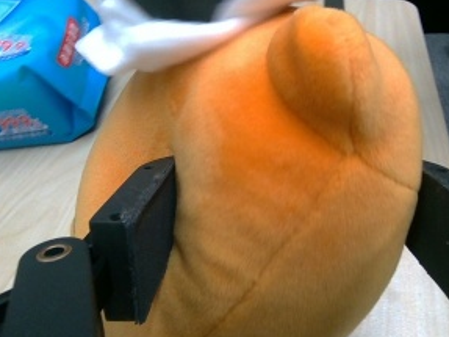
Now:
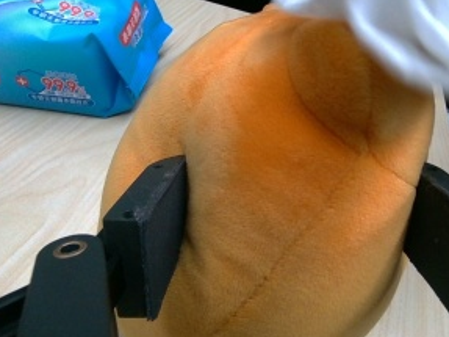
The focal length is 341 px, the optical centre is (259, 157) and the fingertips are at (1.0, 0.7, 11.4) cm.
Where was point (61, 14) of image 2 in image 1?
out of view
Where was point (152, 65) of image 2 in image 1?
[105, 77]
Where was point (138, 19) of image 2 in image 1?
[77, 35]
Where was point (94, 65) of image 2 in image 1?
[38, 95]
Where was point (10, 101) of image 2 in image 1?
out of view
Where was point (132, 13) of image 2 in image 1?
[67, 31]
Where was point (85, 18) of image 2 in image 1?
[17, 50]
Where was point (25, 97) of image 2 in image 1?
out of view
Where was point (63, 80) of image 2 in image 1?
[15, 117]
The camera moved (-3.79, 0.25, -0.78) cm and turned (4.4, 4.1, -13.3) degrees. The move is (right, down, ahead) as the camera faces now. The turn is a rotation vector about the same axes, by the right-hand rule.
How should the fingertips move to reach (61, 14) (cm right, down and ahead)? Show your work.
Match in image 1: out of view, so can't triangulate
Depth ≈ 20.7 cm
Right of the camera ≈ -12.2 cm
Down from the camera ≈ -8.7 cm
From the fingertips = (right, down, depth) − fingertips = (-12.2, -8.7, 20.7) − (1.0, 0.7, 11.4) = (-13.2, -9.4, 9.3) cm
Is that point where the fingertips would close? no
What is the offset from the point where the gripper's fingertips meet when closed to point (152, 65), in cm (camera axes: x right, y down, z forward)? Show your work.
Match in image 1: (105, 77)
Lens distortion: small
With the camera's turn undone = (105, 77) rotated by (-4.4, -4.1, 13.3) degrees = (98, 65)
Shift in x = 98 − 152 = -54 px
Pixels from centre = 98 − 259 = -161 px
Depth = (focal length × move right − pixels from centre × move ahead) ÷ shift = (341 × (-3.79) − (-161) × (-0.78)) ÷ (-54) = (-1292.39 − 125.58) ÷ (-54) = -1417.97 ÷ (-54) = 26.3 cm
Right of the camera = (x − centre x) × depth ÷ focal length = (152 − 259) × 26.3 ÷ 341 = -8.3 cm
Down from the camera = (y − centre y) × depth ÷ focal length = (65 − 157) × 26.3 ÷ 341 = -7.1 cm
From the fingertips = (right, down, depth) − fingertips = (-8.3, -7.1, 26.3) − (1.0, 0.7, 11.4) = (-9.3, -7.8, 14.9) cm
Is that point where the fingertips would close? no
